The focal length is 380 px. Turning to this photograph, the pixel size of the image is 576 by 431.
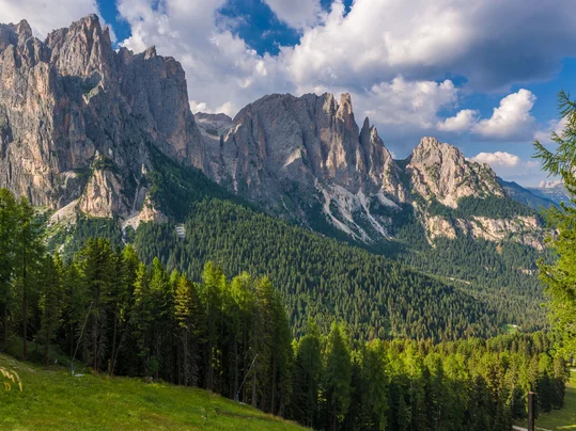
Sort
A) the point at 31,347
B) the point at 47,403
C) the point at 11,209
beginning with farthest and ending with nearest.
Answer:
the point at 31,347 > the point at 11,209 > the point at 47,403

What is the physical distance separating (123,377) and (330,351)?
101 ft

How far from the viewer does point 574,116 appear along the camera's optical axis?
1894 centimetres

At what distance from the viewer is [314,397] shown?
6608 cm

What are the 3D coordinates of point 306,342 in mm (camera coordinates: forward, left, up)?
(65138, -3114, -21962)

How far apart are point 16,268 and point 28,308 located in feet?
37.1

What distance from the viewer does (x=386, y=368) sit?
7502cm

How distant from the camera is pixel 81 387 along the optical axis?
32.5m

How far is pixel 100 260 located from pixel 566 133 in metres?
47.0

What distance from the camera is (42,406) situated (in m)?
25.0

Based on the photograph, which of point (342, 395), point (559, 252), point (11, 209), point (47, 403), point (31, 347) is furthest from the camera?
point (342, 395)

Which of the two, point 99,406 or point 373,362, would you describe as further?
point 373,362

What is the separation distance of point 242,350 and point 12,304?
31.3 metres

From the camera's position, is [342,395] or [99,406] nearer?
[99,406]

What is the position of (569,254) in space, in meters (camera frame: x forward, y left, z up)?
(20.02, -14.80, -2.06)

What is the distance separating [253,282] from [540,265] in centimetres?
4237

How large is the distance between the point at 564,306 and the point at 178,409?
32.2 m

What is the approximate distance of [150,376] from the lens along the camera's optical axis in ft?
173

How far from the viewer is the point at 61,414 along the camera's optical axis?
976 inches

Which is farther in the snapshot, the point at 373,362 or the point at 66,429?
the point at 373,362

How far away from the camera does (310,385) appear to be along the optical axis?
64.8m

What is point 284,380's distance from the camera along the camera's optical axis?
58559mm

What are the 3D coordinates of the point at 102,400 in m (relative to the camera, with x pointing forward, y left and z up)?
(30.32, 14.92, -14.88)
